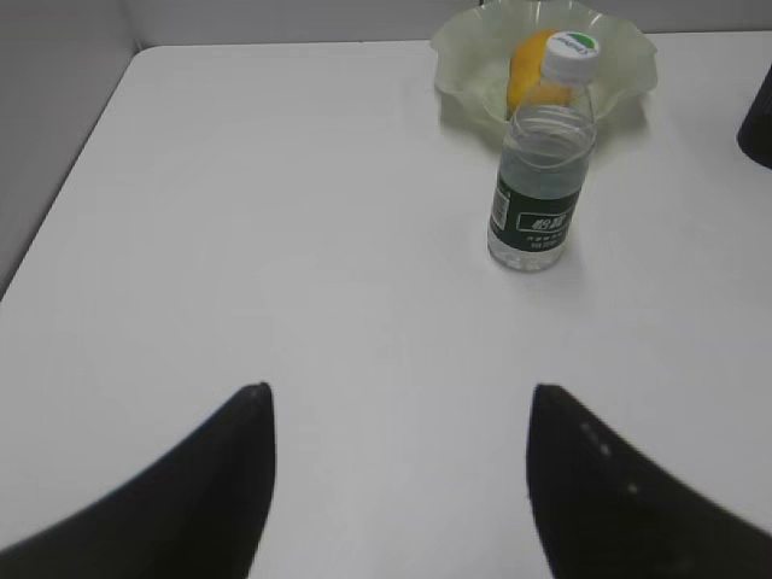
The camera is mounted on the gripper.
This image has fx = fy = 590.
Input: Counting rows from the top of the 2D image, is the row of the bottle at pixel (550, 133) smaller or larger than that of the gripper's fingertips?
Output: Smaller.
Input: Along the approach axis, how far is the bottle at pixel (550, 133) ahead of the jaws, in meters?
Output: Roughly 0.269 meters.
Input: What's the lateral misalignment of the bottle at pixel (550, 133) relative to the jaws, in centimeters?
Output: 9.6 centimeters right.
